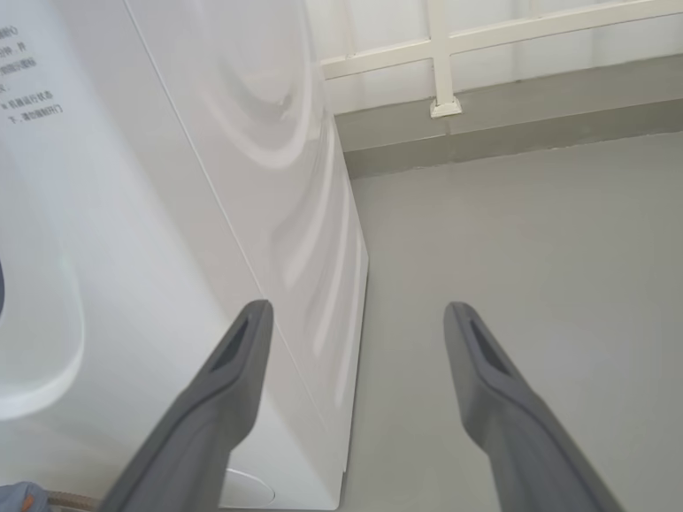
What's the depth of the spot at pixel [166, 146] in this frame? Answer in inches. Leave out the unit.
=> 9.3
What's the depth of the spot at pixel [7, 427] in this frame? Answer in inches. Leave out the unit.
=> 16.0
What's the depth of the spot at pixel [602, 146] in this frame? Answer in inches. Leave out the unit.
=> 36.0
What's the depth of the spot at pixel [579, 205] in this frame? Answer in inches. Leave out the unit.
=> 30.7
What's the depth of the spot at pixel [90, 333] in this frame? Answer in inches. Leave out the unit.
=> 11.6
